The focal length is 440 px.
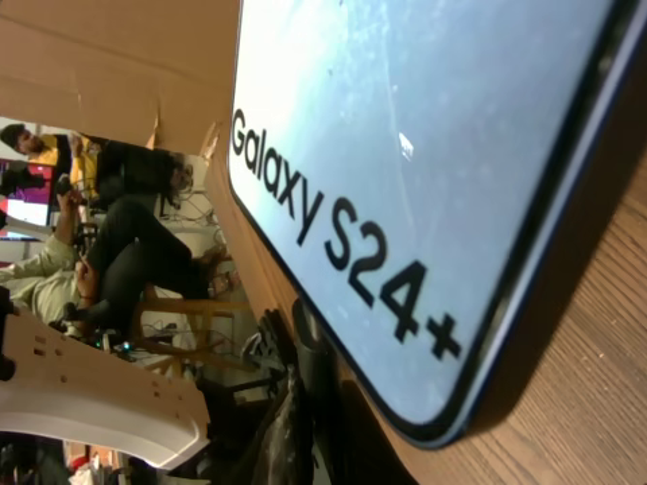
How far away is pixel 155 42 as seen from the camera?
73.1 cm

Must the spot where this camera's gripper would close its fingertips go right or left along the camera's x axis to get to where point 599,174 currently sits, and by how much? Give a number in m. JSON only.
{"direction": "right", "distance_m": 0.016}

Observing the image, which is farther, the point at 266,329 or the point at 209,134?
the point at 209,134

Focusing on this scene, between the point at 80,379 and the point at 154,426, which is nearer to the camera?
the point at 80,379

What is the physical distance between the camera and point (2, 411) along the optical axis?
26.2 cm

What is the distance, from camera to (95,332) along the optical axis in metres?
1.826

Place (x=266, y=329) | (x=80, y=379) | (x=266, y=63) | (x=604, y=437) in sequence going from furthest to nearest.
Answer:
1. (x=266, y=329)
2. (x=80, y=379)
3. (x=604, y=437)
4. (x=266, y=63)

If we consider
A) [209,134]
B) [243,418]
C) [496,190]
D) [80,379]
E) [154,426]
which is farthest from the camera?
[209,134]

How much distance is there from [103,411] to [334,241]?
0.327m

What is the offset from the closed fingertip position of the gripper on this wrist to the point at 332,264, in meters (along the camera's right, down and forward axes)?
(-0.001, -0.032, -0.043)

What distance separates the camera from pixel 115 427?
1.076 feet

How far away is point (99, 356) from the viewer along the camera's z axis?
1.083 ft

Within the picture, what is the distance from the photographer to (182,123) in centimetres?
83.5

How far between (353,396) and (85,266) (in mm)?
2159

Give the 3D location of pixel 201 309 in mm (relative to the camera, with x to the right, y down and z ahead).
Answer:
(-658, 362, 2393)

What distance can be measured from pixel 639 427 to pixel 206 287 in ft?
7.666

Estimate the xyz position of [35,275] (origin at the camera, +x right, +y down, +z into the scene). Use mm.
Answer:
(-1305, 150, 2008)

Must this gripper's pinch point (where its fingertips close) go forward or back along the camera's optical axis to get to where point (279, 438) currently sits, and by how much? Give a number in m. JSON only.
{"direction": "back", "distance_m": 0.028}

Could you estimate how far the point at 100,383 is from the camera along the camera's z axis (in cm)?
31.5

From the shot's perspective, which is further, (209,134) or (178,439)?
(209,134)

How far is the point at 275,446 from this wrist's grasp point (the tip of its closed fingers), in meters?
0.032

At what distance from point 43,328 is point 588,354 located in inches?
14.11

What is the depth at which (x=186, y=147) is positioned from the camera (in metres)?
0.869

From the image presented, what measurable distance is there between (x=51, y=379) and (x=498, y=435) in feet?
1.015

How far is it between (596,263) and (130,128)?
0.773 meters

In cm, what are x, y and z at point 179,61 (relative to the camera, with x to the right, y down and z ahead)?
(-25.0, -31.6, 76.6)

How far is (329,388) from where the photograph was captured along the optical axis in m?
0.083
